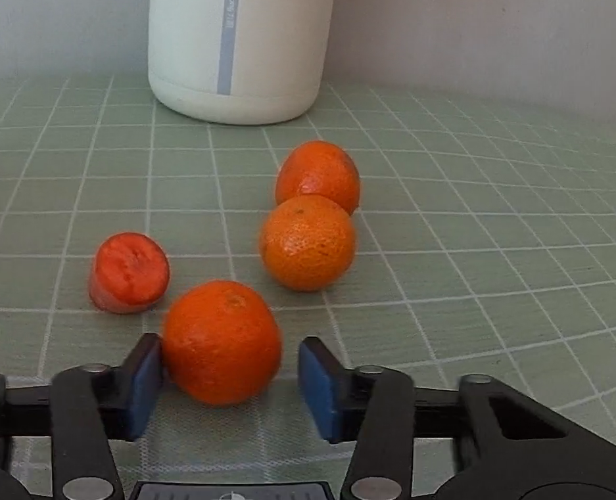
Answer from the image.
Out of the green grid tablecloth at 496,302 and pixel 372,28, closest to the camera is the green grid tablecloth at 496,302.
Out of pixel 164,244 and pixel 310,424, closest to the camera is pixel 310,424.
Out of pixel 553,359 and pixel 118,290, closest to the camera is pixel 118,290.
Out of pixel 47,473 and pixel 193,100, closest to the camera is pixel 47,473.
